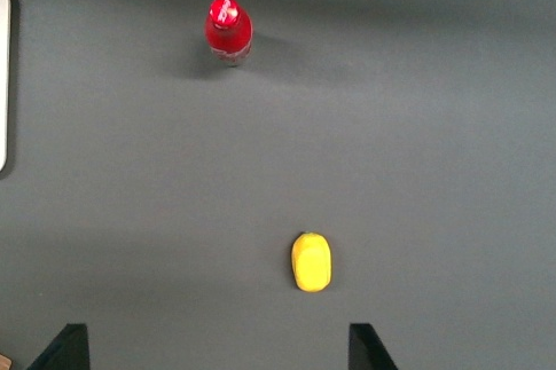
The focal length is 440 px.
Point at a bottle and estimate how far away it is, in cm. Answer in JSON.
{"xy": [229, 31], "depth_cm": 42.4}
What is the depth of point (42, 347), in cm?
62.9
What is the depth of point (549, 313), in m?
0.62
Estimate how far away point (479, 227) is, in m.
0.60
